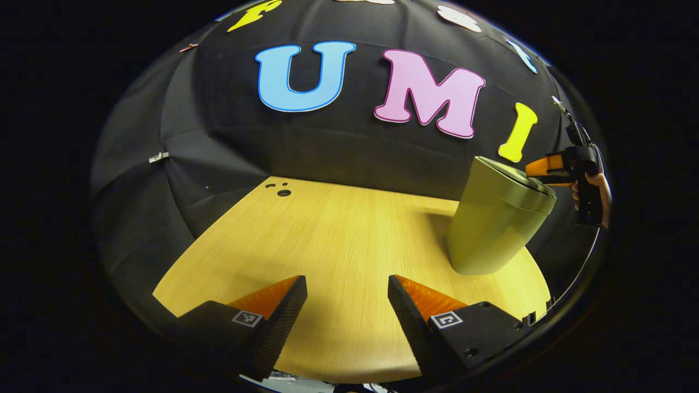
Query: What's the camera's distance to the olive-green garbage bin near <491, 230>?
Result: 0.264 meters.
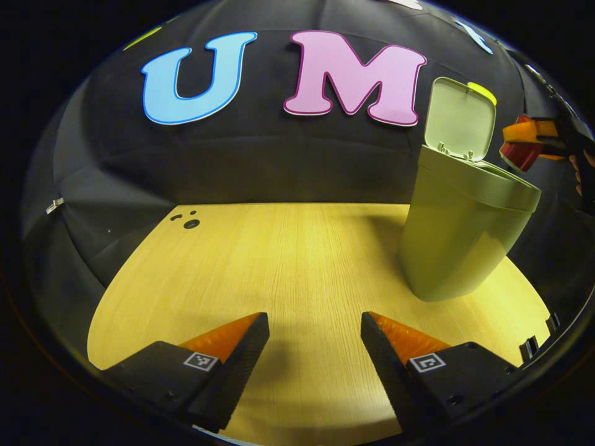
Query: What's the camera's distance to the desk near <293, 260>?
Result: 0.431 meters.
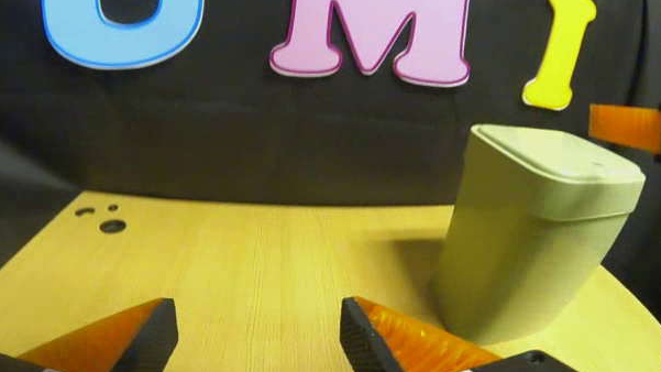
Query: What's the camera's distance to the lid near <565, 162>?
Result: 0.315 meters.
